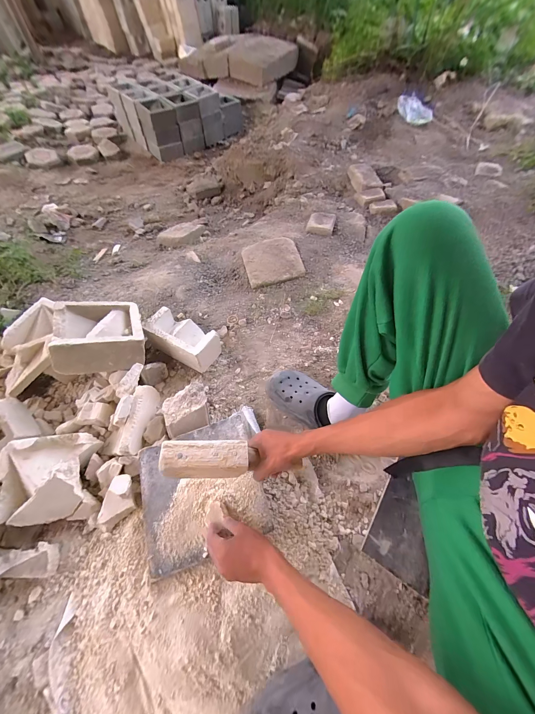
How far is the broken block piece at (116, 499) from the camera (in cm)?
55.6
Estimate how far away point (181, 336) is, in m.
0.729
